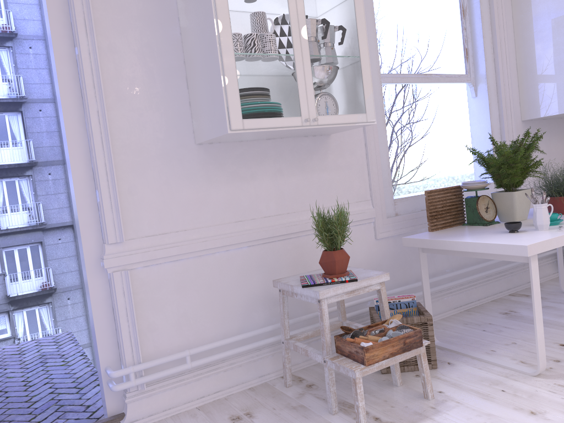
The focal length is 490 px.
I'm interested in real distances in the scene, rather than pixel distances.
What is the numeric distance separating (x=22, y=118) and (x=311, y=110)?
3902 mm

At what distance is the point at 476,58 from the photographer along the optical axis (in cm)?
360

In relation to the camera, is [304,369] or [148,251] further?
[304,369]

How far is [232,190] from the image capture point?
2479 millimetres

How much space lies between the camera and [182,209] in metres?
2.34

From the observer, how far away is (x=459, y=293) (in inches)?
131

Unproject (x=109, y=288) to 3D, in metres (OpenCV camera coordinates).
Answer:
(-0.79, 0.35, 2.23)

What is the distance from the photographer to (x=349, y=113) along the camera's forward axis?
92.9 inches

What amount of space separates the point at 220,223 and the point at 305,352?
29.5 inches

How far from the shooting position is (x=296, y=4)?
7.24 ft

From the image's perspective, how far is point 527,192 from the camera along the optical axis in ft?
9.05

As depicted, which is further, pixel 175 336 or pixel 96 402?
pixel 96 402

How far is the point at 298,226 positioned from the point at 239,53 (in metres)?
0.99

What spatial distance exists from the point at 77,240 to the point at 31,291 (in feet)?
2.20

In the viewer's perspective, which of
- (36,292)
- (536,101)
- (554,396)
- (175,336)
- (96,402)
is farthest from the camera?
(36,292)

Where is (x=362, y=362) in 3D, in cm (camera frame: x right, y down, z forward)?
(32, 59, 193)

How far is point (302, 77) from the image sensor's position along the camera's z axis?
2.22 meters

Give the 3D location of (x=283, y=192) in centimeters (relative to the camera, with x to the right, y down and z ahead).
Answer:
(1, -10, 263)

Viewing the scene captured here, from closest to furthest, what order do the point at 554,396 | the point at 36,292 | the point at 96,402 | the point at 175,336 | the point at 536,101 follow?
the point at 554,396 < the point at 175,336 < the point at 96,402 < the point at 536,101 < the point at 36,292

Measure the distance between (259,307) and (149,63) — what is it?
1322mm

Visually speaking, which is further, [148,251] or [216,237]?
[216,237]

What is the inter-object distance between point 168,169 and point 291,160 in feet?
2.26

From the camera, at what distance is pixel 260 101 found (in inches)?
83.1
